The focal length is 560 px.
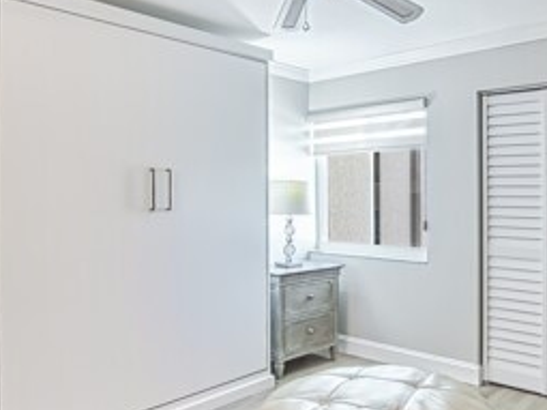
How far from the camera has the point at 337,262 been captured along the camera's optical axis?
15.1ft

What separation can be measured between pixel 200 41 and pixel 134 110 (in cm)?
62

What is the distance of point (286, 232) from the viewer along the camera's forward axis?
466cm

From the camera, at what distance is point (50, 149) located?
288 cm

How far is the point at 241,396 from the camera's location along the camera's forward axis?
368 cm

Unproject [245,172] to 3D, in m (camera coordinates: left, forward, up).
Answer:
(0.16, 3.70, 0.21)

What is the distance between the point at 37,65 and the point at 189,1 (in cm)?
88

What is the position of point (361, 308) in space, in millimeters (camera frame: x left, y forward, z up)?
(-728, 4432, -825)

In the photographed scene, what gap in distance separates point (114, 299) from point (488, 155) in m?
2.51

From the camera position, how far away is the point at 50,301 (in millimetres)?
2901

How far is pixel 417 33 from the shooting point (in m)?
3.60

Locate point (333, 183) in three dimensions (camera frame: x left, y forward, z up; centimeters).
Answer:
(-53, 467, 18)

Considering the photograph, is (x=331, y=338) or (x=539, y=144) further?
(x=331, y=338)

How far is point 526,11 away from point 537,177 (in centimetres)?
104

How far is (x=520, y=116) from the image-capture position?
3.48m

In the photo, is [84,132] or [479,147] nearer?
[84,132]

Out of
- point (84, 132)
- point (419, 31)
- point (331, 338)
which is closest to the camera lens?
point (84, 132)

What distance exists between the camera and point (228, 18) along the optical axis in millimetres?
3472

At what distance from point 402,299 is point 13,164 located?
2708 millimetres

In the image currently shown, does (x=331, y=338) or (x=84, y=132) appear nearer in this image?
(x=84, y=132)

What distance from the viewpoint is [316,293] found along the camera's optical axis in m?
4.24

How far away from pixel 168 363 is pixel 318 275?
53.9 inches

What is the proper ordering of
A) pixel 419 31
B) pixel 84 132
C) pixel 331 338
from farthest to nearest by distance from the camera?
pixel 331 338 → pixel 419 31 → pixel 84 132
